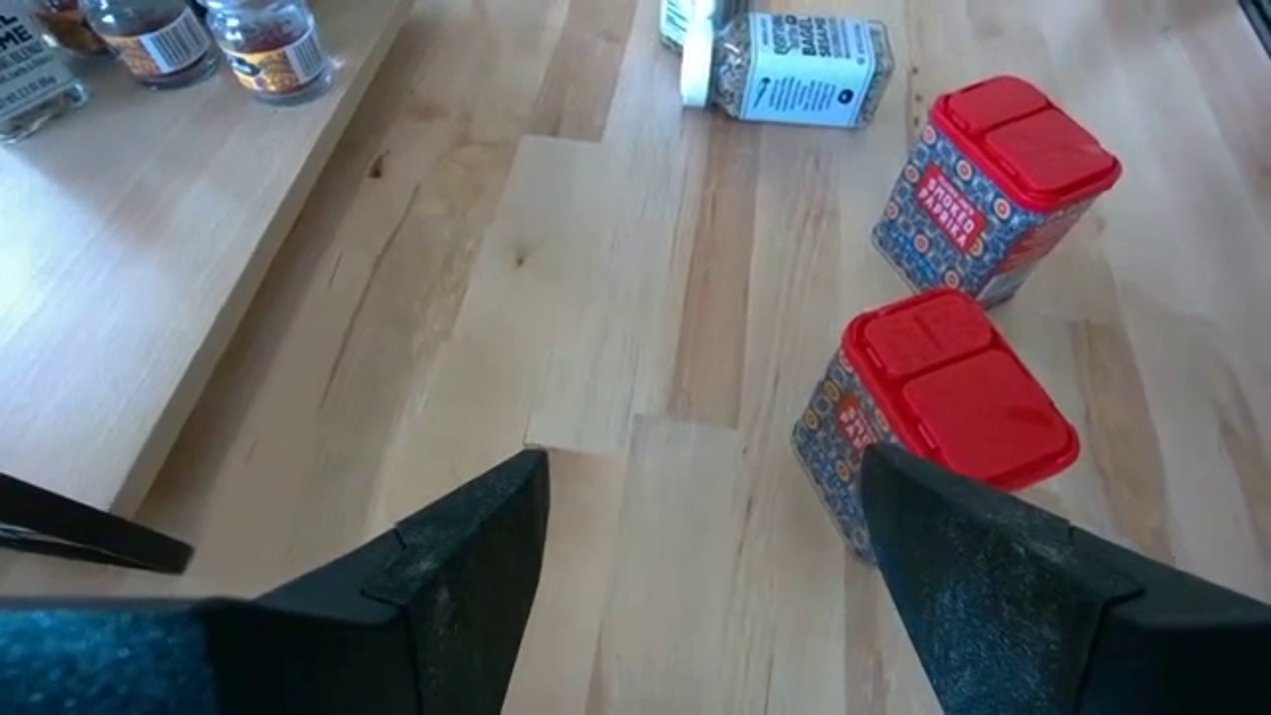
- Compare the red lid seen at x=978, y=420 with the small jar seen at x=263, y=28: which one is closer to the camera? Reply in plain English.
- Comparing how far the red lid seen at x=978, y=420 and the small jar seen at x=263, y=28 are from the camera, the nearer is the red lid.
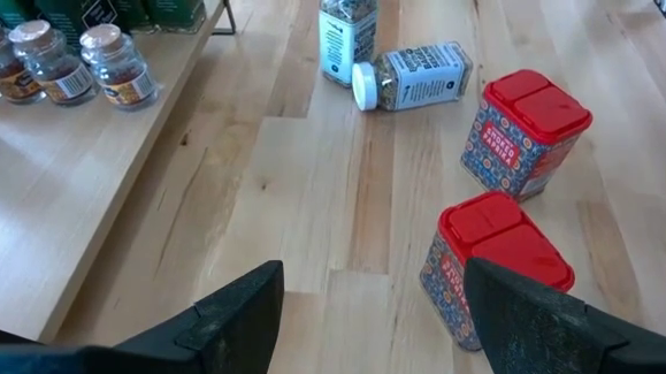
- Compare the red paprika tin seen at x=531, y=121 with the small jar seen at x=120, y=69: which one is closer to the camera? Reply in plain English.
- Comparing how far the red paprika tin seen at x=531, y=121 and the small jar seen at x=120, y=69 are from the camera, the nearer is the red paprika tin.
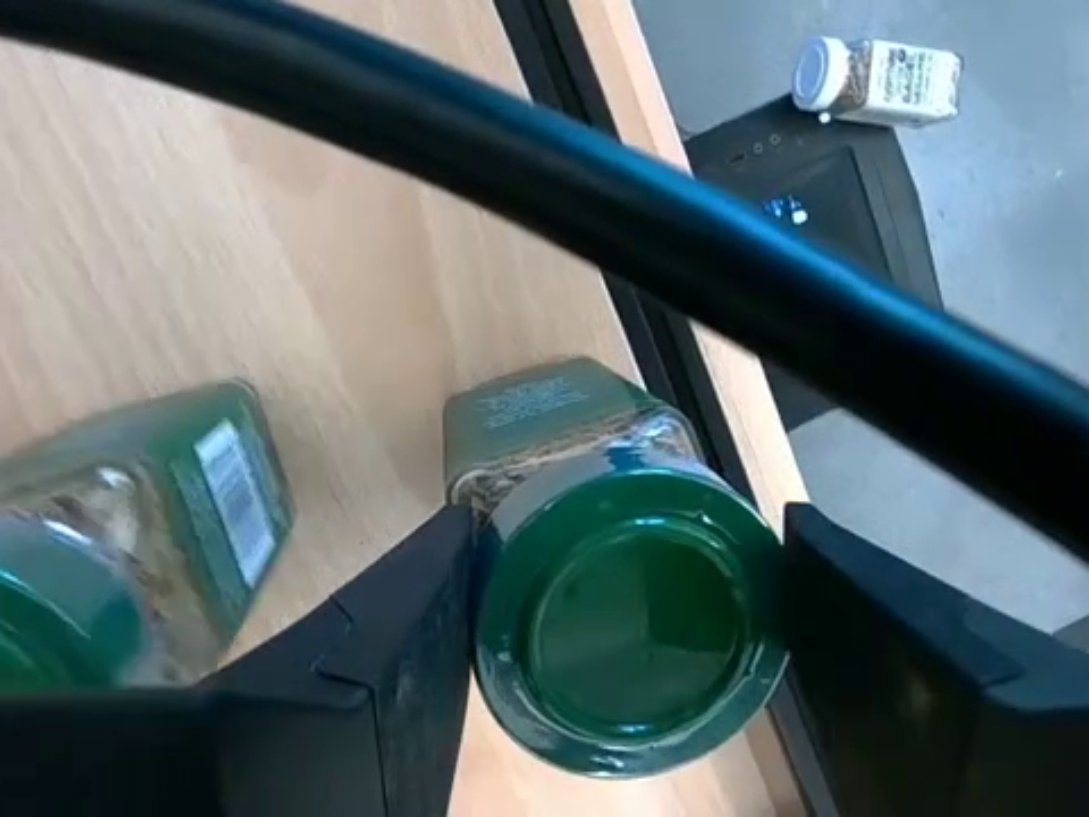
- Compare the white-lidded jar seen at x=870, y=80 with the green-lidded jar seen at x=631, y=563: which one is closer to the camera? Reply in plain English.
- Comparing how far the white-lidded jar seen at x=870, y=80 and the green-lidded jar seen at x=631, y=563 are from the camera, the nearer is the green-lidded jar.
